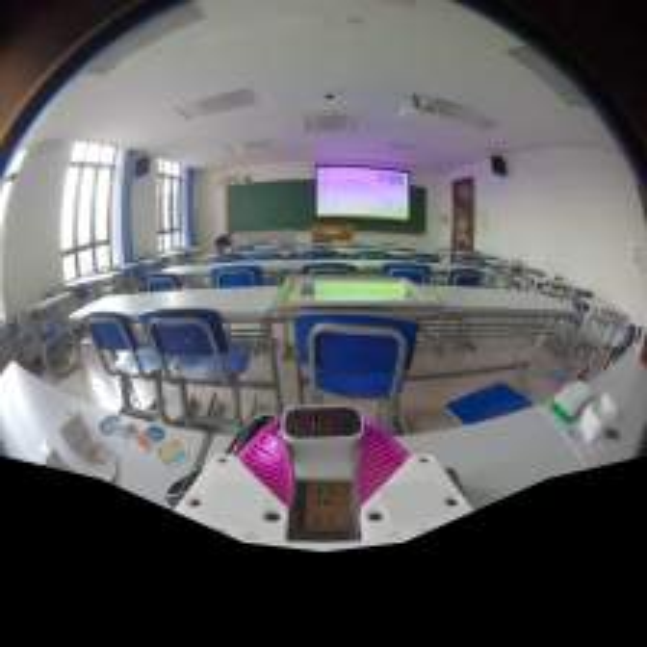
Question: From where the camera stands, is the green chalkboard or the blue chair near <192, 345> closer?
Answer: The blue chair.

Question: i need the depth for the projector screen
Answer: 607.9 centimetres.

